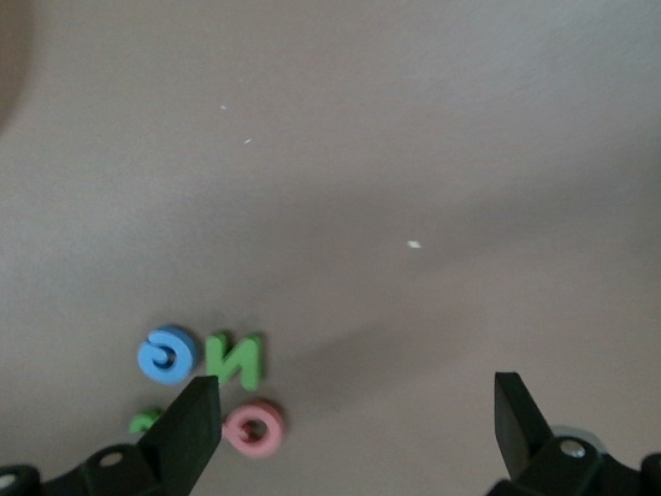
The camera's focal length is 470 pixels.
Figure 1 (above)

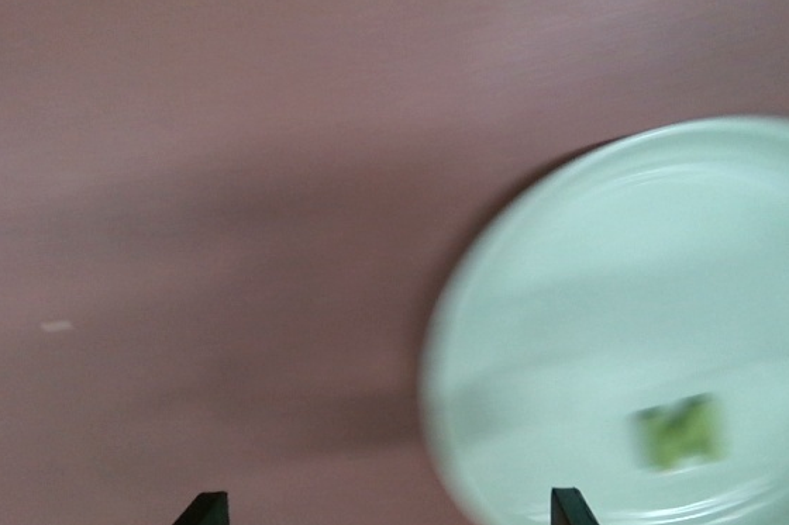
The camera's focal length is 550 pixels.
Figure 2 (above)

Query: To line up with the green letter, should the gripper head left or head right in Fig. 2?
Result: right
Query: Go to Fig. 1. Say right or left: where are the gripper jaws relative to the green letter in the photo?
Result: right
